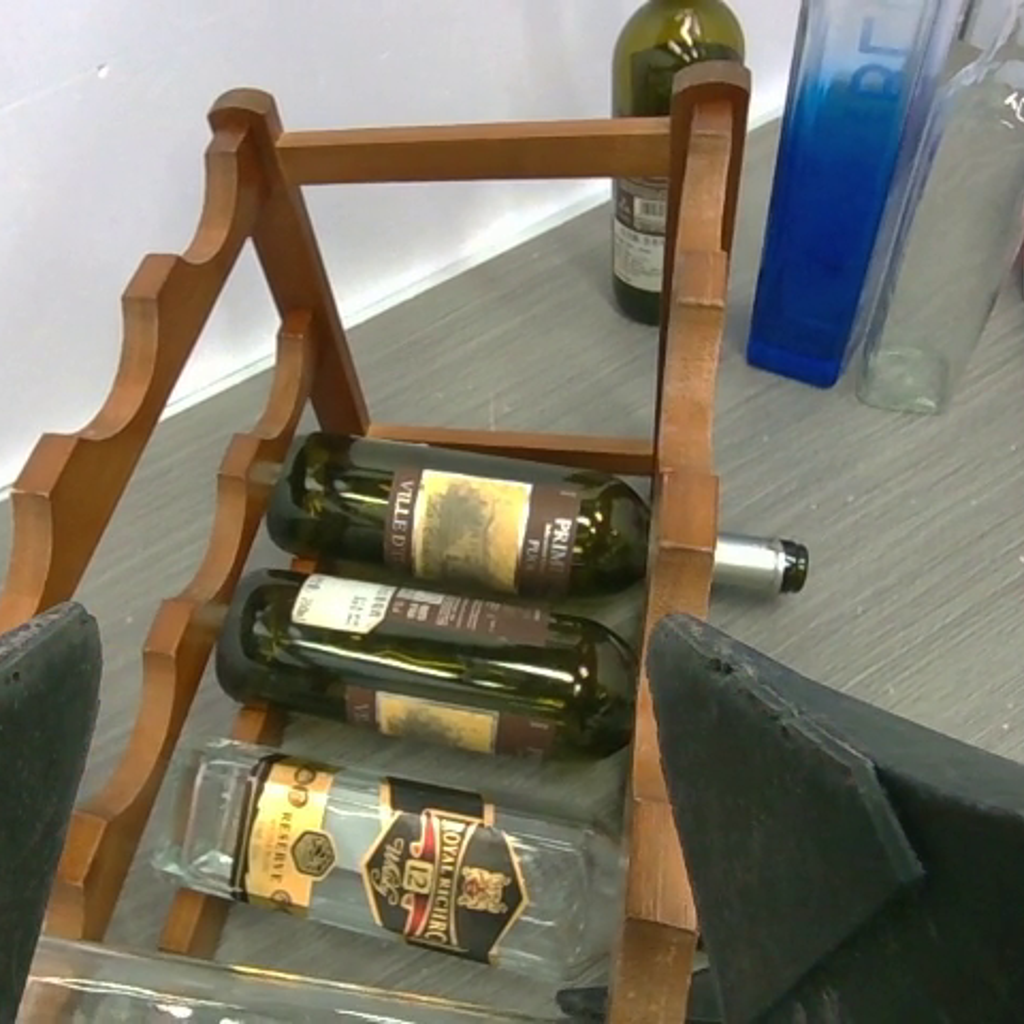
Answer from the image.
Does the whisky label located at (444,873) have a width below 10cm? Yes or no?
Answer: yes
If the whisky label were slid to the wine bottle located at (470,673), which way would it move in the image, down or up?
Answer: up
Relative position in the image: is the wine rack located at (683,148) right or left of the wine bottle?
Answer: right
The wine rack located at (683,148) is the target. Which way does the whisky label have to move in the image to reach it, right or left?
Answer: right
